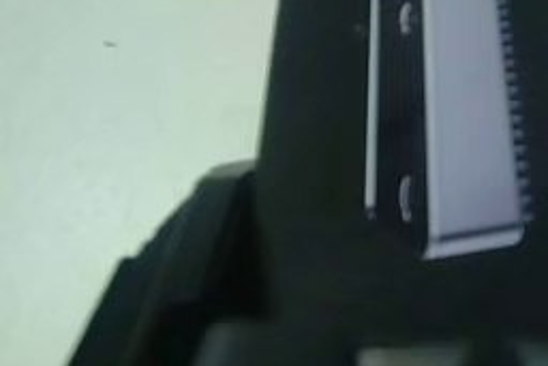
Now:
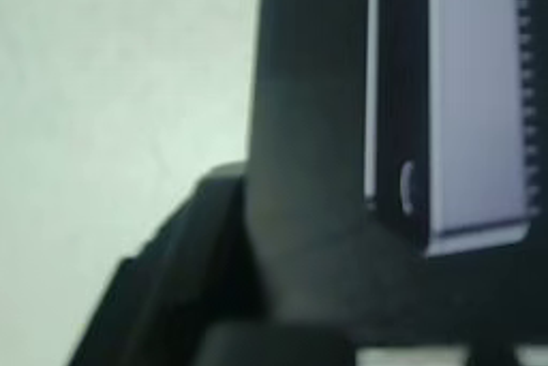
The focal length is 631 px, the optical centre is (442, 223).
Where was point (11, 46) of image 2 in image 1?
out of view
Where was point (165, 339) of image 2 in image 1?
on the gripper
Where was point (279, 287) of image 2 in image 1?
moved
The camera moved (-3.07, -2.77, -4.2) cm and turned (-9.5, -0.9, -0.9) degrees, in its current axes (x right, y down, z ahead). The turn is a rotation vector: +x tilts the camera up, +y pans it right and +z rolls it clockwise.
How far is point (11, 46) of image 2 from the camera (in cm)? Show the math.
In image 1: out of view, so can't triangulate
Depth ~ 21.4 cm
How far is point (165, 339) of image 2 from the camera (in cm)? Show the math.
In image 1: it moves with the camera, so can't triangulate
Depth ~ 7.5 cm
